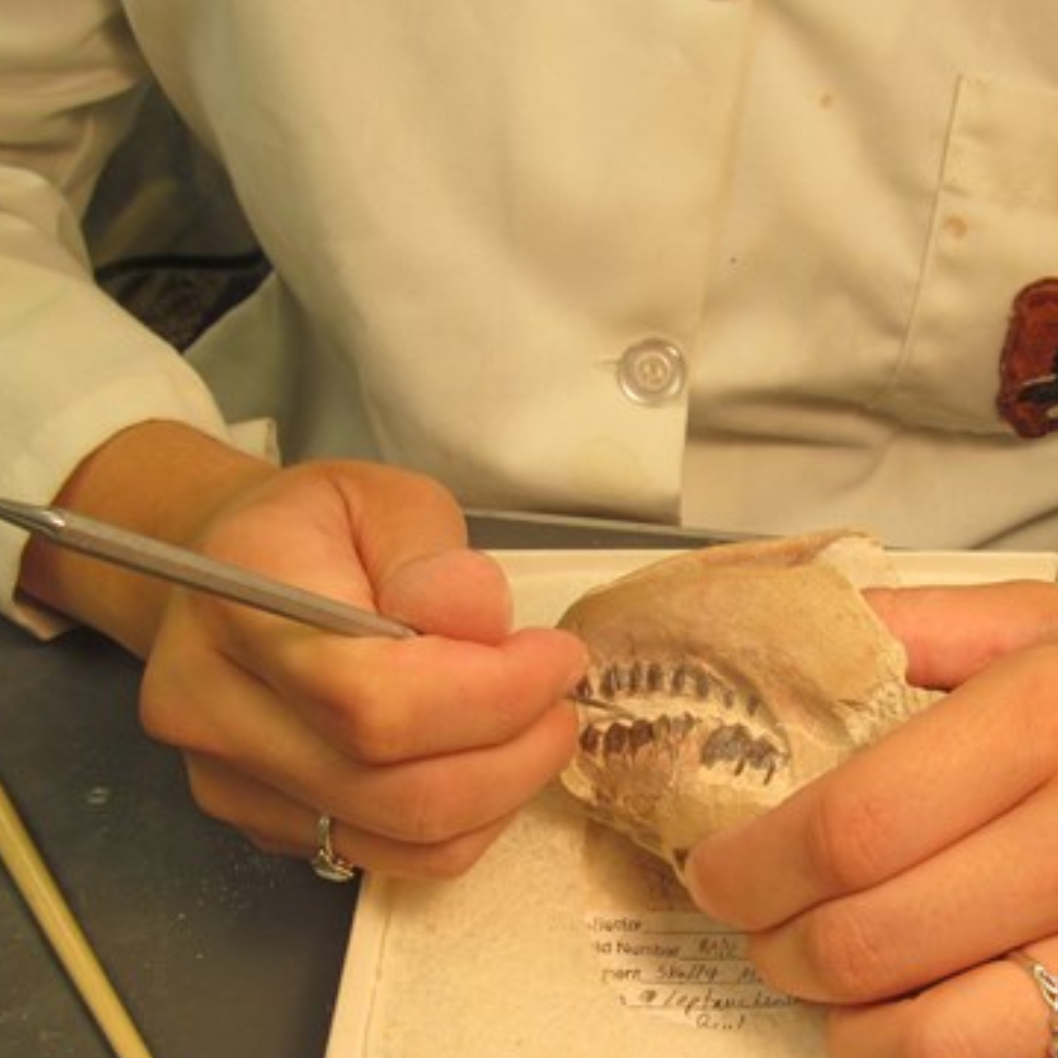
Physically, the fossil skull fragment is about 81 millimetres in length.
